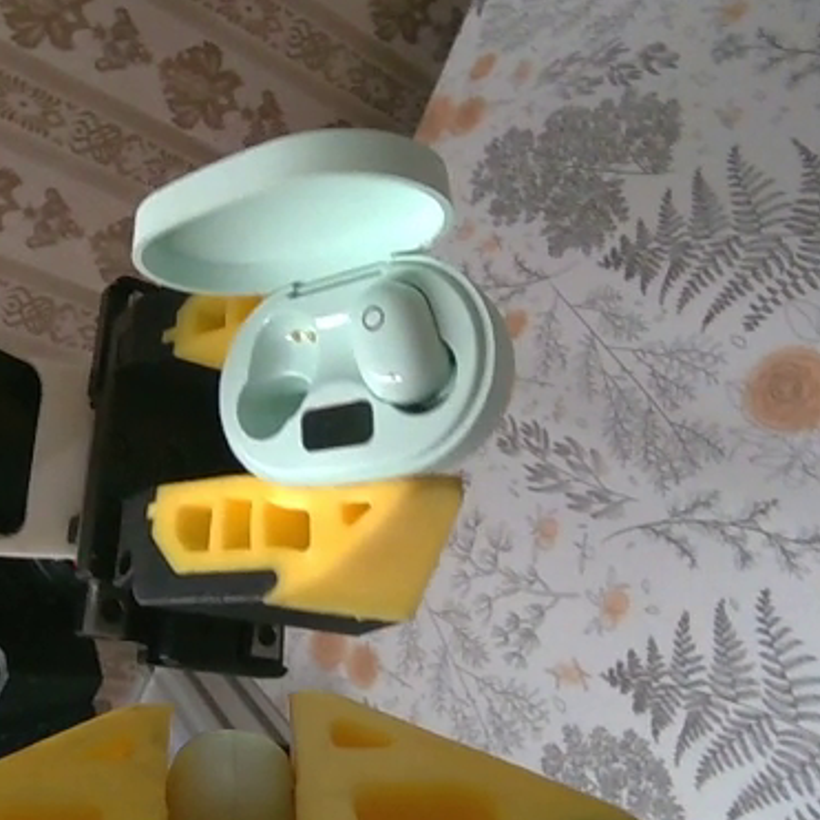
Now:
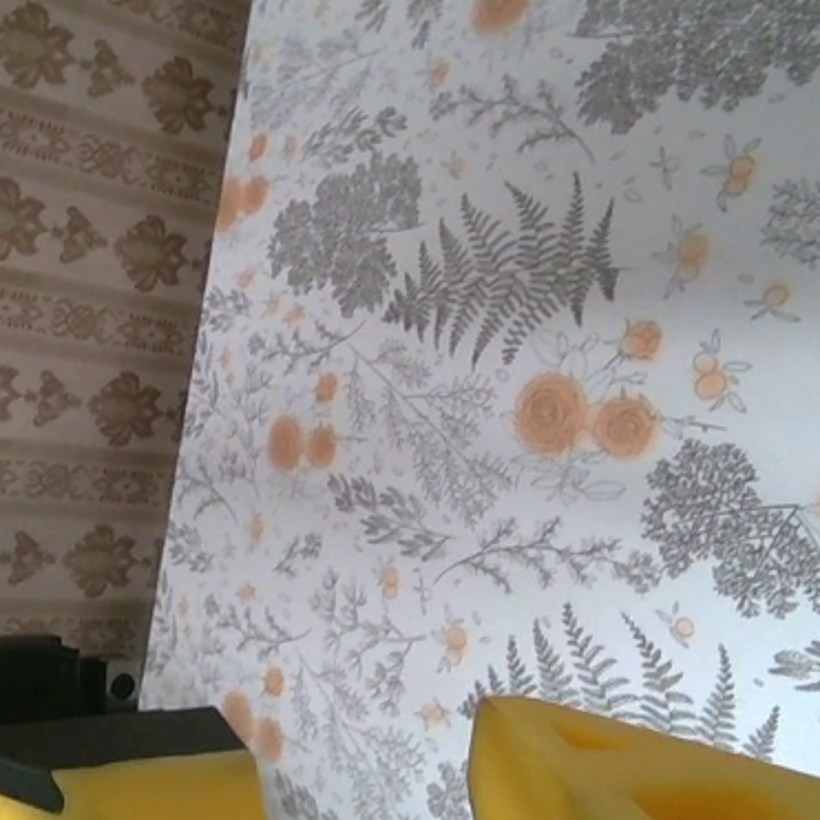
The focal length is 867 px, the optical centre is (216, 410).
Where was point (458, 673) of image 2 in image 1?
[610, 638]
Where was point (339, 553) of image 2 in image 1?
[490, 495]
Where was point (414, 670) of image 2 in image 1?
[555, 627]
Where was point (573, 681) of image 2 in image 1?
[754, 671]
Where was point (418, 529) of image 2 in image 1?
[594, 485]
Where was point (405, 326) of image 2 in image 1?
[626, 274]
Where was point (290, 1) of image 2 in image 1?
out of view
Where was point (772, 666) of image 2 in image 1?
out of view
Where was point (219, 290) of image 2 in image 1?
hidden
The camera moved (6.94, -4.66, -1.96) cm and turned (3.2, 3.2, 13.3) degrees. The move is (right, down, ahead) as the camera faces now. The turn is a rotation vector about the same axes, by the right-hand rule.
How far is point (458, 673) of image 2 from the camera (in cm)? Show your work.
In image 1: (610, 638)
Lens distortion: small
With the camera's turn undone = (610, 638) rotated by (-3.2, -3.2, -13.3) degrees = (605, 593)
Disparity in x = 605 - 458 = 147 px
Pixels from centre = 605 - 216 = 389 px
Depth = (focal length * move right - pixels from centre * move ahead) / disparity = (867 * 6.94 - 389 * (-1.96)) / 147 = (6016.98 - (-762.44)) / 147 = 6779.42 / 147 = 46.1 cm
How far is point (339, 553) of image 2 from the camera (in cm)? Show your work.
In image 1: (490, 495)
Lens distortion: small
With the camera's turn undone = (490, 495) rotated by (-3.2, -3.2, -13.3) degrees = (457, 483)
Disparity in x = 457 - 339 = 118 px
Pixels from centre = 457 - 216 = 241 px
Depth = (focal length * move right - pixels from centre * move ahead) / disparity = (867 * 6.94 - 241 * (-1.96)) / 118 = (6016.98 - (-472.36)) / 118 = 6489.34 / 118 = 55.0 cm
